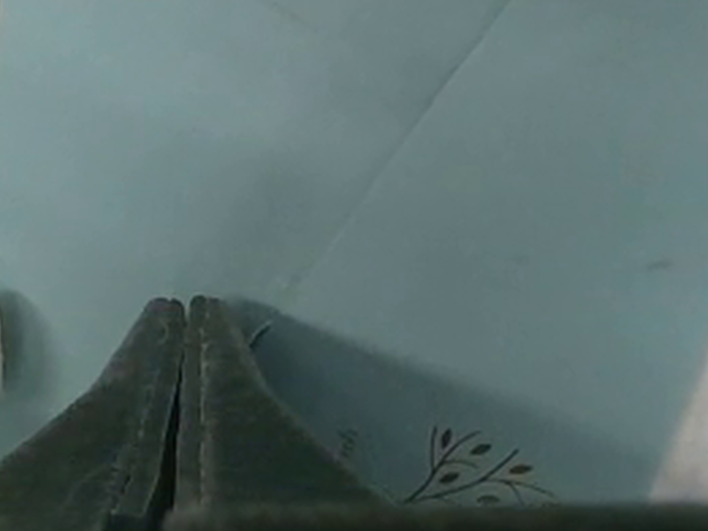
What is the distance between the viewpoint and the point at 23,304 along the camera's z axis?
166 millimetres

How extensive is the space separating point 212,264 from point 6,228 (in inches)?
1.49

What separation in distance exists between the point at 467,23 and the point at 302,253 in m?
0.038

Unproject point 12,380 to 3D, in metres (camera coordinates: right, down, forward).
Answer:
(-0.056, 0.019, 0.170)

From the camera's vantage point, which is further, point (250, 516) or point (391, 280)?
point (391, 280)

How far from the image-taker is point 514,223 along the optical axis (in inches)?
5.28

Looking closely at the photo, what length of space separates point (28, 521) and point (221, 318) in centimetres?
6.1

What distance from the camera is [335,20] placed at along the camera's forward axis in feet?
0.449

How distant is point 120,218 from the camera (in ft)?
0.510

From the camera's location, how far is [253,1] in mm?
140

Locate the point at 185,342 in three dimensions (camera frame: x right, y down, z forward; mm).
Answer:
(-20, 9, 125)

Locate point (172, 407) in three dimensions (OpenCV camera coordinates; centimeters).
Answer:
(-1.8, 1.4, 10.4)

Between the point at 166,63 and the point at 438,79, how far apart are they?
0.040 m

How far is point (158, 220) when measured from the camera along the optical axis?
15.3cm

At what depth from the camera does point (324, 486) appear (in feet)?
0.278

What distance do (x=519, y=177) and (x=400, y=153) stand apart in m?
0.016

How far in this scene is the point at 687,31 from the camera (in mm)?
122

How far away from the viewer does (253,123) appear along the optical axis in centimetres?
14.4

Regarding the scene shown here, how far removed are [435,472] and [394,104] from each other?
0.049 metres
